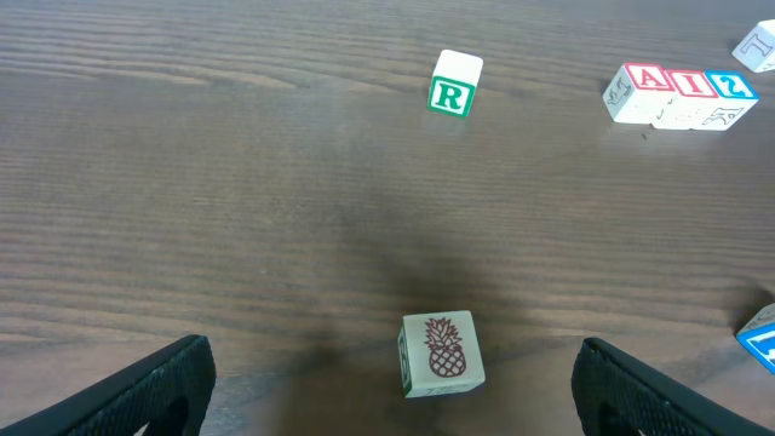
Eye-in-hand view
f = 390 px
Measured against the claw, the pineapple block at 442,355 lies right.
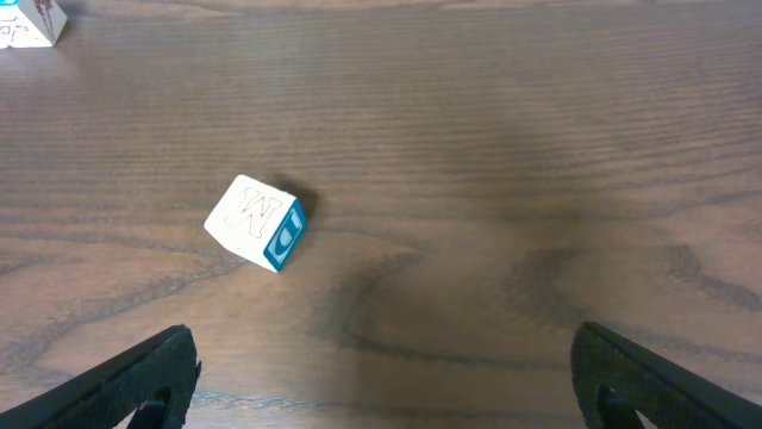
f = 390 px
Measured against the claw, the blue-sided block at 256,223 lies left.
